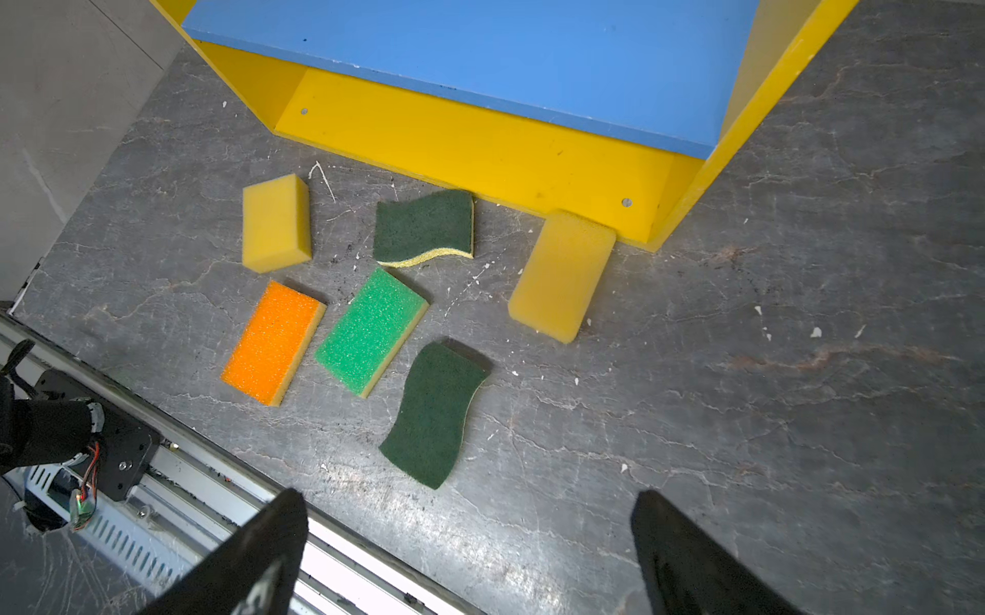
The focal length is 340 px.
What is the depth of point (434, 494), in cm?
32.8
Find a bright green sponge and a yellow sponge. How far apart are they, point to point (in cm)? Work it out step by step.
Bright green sponge: at (367, 336), depth ~ 35.7 cm
Yellow sponge: at (562, 272), depth ~ 33.5 cm
Offset in the image plane ~ 20.5 cm
Depth offset = 35.7 - 33.5 = 2.2 cm
Straight-line distance = sqrt(offset in the image plane**2 + depth offset**2) = sqrt(20.5**2 + 2.2**2) = 20.6 cm
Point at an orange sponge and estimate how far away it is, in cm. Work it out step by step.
Location: (275, 340)
Edge pixels: (245, 330), (301, 358)
Span in pixels = sqrt((301 - 245)**2 + (358 - 330)**2) = 63 px
Real span ~ 7.1 cm
Distance from the camera = focal length * real span / span in pixels = 340 * 7.1 / 63 = 38.3 cm
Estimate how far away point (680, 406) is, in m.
0.312
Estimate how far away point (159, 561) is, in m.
0.350
